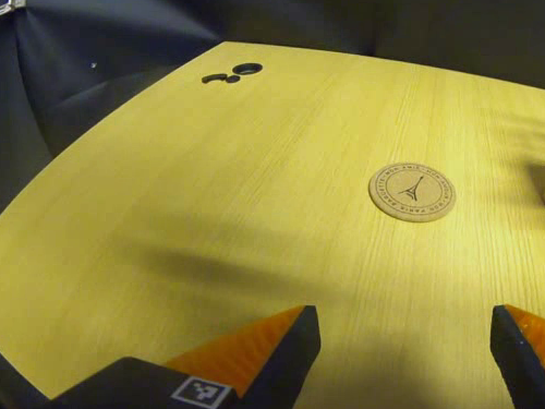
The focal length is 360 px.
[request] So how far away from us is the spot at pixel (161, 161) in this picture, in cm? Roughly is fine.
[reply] ~41 cm
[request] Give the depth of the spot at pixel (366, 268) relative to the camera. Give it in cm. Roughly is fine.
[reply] ~28 cm
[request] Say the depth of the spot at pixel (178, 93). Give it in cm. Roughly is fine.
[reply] ~53 cm
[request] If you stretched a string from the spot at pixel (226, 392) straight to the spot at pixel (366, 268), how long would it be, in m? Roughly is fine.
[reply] ~0.22 m
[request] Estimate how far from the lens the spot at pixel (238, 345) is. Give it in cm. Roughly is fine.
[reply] ~12 cm
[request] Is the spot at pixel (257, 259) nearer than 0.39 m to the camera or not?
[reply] yes
